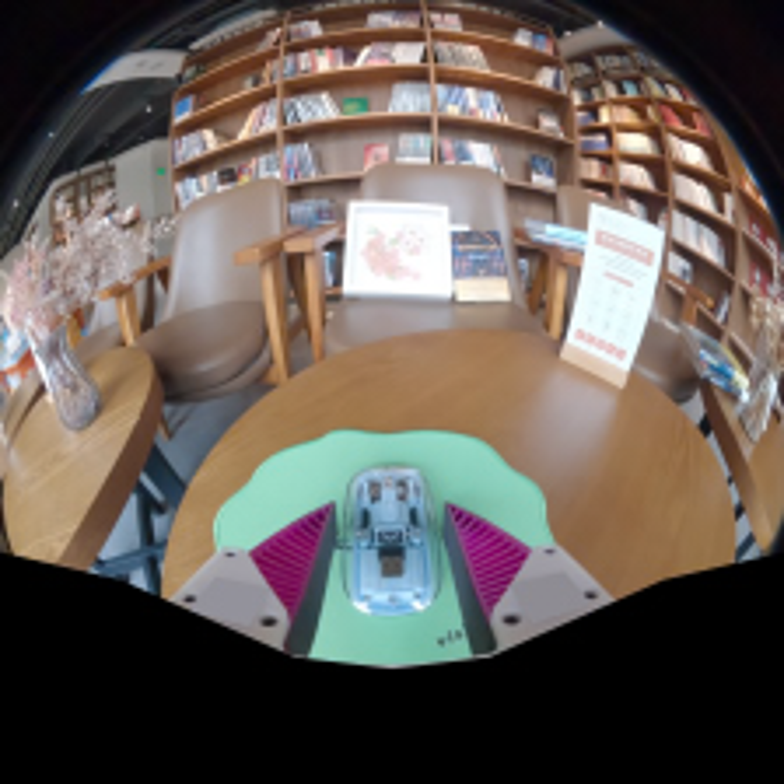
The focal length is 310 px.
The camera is 20 cm above the table.
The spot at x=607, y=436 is 0 cm above the table.
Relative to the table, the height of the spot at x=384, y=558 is 2 cm.
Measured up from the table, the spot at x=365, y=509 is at 2 cm.
